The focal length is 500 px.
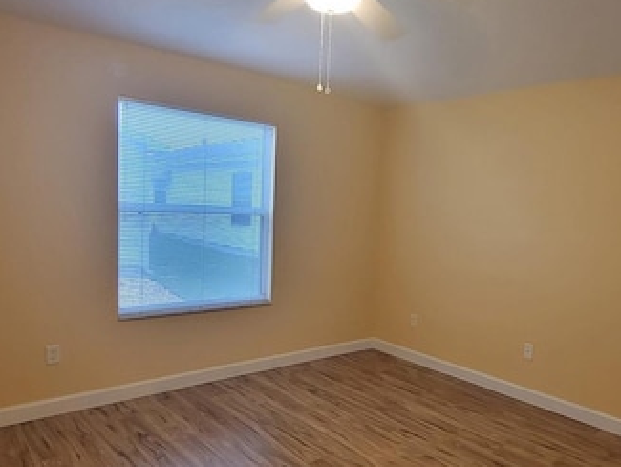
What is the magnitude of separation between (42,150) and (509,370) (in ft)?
10.6

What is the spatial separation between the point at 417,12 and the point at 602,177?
5.08 feet

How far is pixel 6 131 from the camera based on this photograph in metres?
2.94

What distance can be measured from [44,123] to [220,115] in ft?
3.33

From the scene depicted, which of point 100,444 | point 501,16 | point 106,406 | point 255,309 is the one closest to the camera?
point 501,16

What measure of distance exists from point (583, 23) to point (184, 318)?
118 inches

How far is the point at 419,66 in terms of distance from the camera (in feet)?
10.1

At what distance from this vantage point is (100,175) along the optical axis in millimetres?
3208

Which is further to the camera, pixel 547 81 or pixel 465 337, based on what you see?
pixel 465 337

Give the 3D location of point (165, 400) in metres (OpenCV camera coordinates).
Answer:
(-0.89, 1.07, 3.36)

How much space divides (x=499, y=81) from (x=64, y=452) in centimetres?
328

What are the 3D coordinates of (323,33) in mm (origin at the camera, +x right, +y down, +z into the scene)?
(95, -1089, 2768)

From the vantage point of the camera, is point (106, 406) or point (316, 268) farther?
point (316, 268)

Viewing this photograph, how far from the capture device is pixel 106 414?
3.16 meters

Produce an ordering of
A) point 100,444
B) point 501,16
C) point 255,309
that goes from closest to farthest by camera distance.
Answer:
point 501,16 < point 100,444 < point 255,309

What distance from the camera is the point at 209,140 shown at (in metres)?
3.61

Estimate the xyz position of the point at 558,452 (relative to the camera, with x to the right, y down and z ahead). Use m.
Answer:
(1.37, 1.21, 2.51)

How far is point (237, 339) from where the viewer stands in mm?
3820

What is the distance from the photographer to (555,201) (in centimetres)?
307

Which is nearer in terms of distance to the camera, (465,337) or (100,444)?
(100,444)

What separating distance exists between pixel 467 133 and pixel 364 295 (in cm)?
170

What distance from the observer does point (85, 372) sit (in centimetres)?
326

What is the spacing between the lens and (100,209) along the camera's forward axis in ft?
10.6
